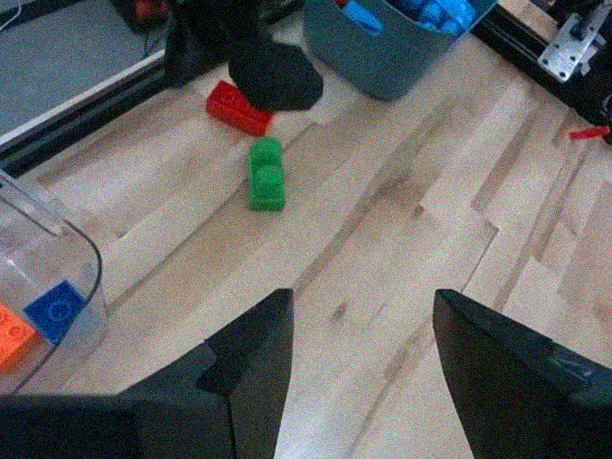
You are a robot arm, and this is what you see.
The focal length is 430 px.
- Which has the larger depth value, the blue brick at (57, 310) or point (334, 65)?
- Point (334, 65)
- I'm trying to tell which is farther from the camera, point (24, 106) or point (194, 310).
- Point (24, 106)
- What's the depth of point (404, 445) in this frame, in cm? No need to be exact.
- 34 centimeters
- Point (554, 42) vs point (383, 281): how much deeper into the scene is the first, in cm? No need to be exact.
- 22 centimeters
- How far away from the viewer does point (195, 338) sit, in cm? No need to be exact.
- 34 centimeters
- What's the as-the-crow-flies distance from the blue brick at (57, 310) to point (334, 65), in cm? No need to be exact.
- 38 centimeters
